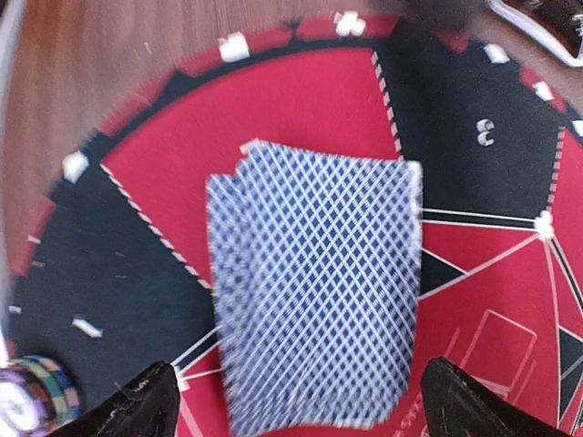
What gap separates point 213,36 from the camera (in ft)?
0.431

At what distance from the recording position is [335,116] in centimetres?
12.9

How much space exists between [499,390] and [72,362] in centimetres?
22.1

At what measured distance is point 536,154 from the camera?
137mm

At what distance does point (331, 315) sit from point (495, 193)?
0.104m

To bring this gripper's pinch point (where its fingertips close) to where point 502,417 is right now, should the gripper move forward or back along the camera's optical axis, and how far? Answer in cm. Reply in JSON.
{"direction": "back", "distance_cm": 4.0}

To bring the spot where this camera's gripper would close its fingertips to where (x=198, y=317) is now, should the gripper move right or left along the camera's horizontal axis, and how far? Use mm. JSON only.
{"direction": "left", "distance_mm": 42}

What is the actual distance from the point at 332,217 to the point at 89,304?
11.3 centimetres

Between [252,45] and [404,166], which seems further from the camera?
[252,45]

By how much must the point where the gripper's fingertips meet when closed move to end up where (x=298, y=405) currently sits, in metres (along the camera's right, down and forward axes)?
(-0.001, 0.013, 0.004)

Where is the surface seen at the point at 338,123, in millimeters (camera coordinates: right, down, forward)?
(18, -40, 129)

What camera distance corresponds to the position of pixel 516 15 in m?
0.139

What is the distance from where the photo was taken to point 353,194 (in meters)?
0.105

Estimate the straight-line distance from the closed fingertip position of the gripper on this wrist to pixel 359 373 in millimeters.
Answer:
22

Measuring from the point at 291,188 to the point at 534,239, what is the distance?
135 millimetres

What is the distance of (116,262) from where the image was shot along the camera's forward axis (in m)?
0.117

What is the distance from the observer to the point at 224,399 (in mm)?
116

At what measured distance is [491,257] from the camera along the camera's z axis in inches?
5.11

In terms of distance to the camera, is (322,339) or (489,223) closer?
(322,339)

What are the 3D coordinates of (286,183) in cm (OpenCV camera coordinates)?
(-0.3, -1.1, 10.2)

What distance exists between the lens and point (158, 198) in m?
0.121

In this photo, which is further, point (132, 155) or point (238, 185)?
point (132, 155)

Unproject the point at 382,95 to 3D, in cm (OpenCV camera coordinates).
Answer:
(4.0, -5.6, 13.2)

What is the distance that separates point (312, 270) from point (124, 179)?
0.090m

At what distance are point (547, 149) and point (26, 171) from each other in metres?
0.291
